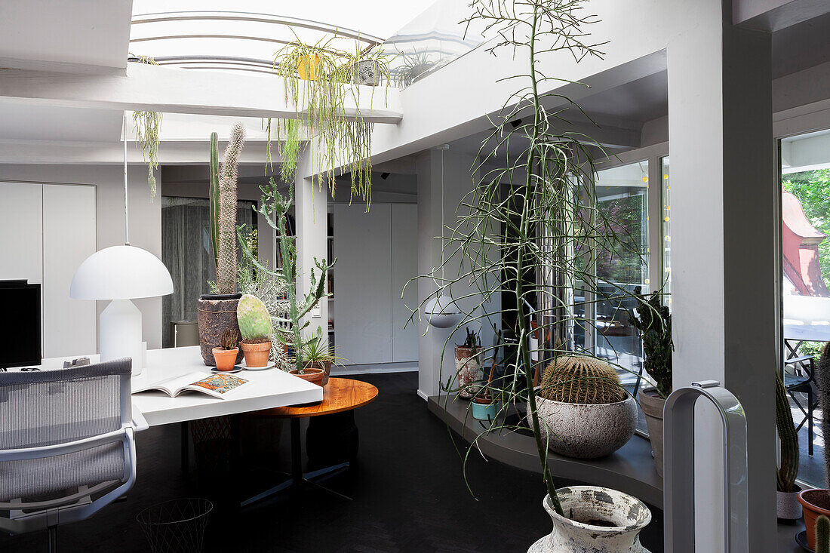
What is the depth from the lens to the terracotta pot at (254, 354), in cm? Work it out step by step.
Edges: (241, 346), (271, 346)
Physical span across the line of sight ≈ 17.6 cm
Span in pixels = 271 - 241 = 30 px
Focal length ≈ 570 px
Depth = focal length · physical span / span in pixels = 570 · 17.6 / 30 = 334.4 cm
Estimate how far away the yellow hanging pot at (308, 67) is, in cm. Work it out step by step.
Edges: (308, 54), (308, 80)
Physical span across the line of sight ≈ 16.4 cm
Span in pixels = 80 - 54 = 26 px
Depth = focal length · physical span / span in pixels = 570 · 16.4 / 26 = 359.5 cm
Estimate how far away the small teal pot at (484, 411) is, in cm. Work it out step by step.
Edges: (472, 410), (497, 410)
Physical span across the line of sight ≈ 20.9 cm
Span in pixels = 497 - 472 = 25 px
Depth = focal length · physical span / span in pixels = 570 · 20.9 / 25 = 476.5 cm
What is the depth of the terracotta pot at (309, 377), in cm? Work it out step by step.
Edges: (289, 372), (322, 385)
Physical span across the line of sight ≈ 21.0 cm
Span in pixels = √((322 - 289)² + (385 - 372)²) = 35 px
Depth = focal length · physical span / span in pixels = 570 · 21.0 / 35 = 342.0 cm
